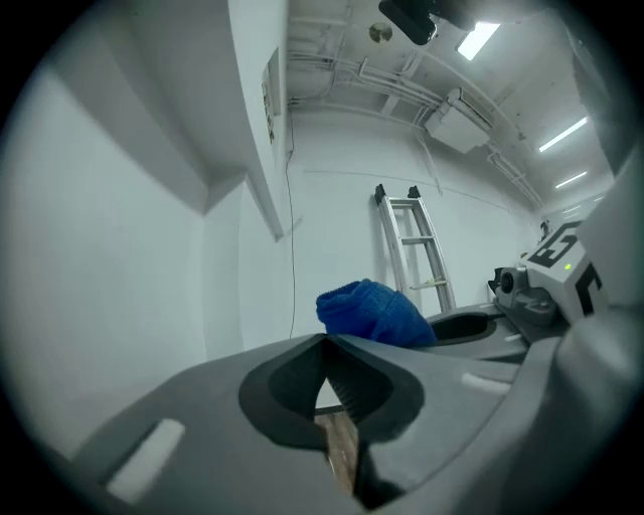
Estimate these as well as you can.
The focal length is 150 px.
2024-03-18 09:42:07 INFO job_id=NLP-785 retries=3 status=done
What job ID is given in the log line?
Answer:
NLP-785
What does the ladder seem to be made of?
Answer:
It looks like it's made of metal, probably aluminium.
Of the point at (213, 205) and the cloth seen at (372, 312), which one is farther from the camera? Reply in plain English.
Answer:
Looks like the point at (213, 205).
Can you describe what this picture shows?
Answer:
A wide-angle view from a robot's gripper shows dark grey jaws in front, a bunched item beyond them, and a white room with something leaning against the wall and lights on the ceiling.
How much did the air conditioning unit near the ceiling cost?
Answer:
The photo can't tell me that.
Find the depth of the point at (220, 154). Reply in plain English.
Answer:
32.3 cm, roughly.
